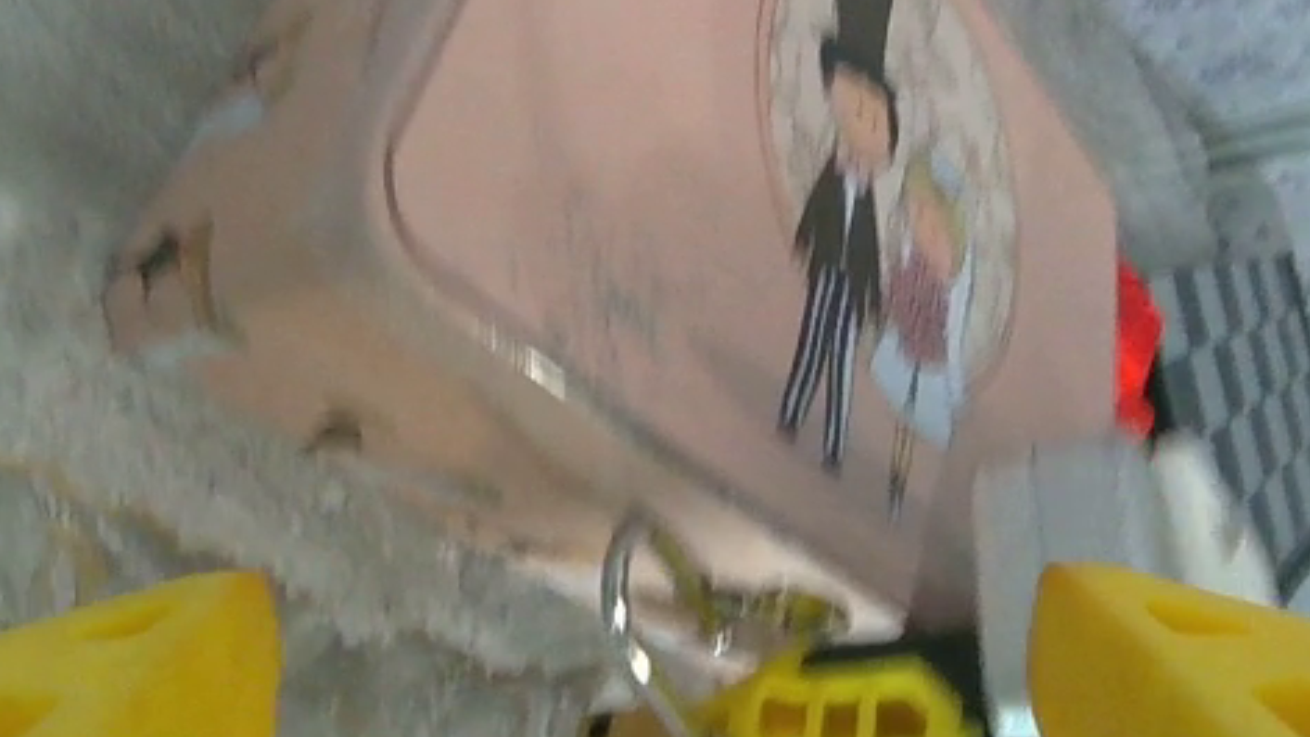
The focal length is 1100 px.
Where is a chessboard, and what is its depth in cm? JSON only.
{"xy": [1236, 376], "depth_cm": 59.0}
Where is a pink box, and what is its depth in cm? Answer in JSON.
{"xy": [629, 134], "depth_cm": 17.9}
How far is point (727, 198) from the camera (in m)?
0.197
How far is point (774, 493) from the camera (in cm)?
19.2
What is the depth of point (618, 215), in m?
0.174
